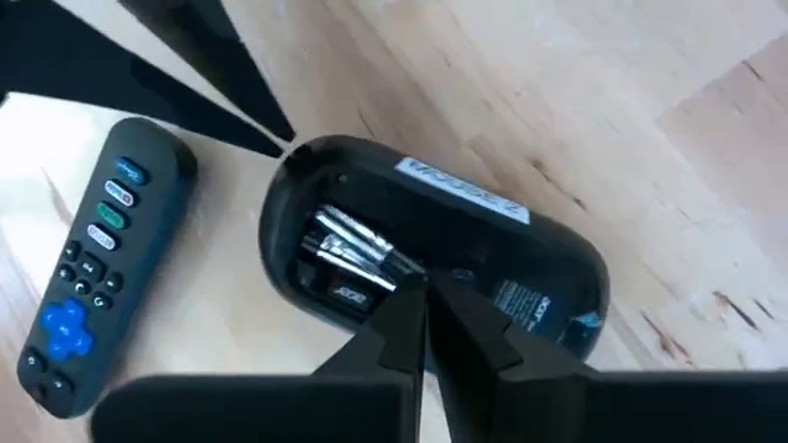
Would the black mouse at (493, 265) need a longer hook than the black remote at (86, 283) to pull it in to the camera?

no

If a laser dot intended for the black mouse at (493, 265) fell on the black remote at (86, 283), would the dot be off to the left or right of where it should be?

left

For an observer way out past the black mouse at (493, 265) and the black remote at (86, 283), facing the camera, which would be the foreground object, the black mouse at (493, 265) or the black remote at (86, 283)?

the black remote

With x growing to the right, is centre_x minus the black remote at (86, 283)'s x greater than zero?

yes

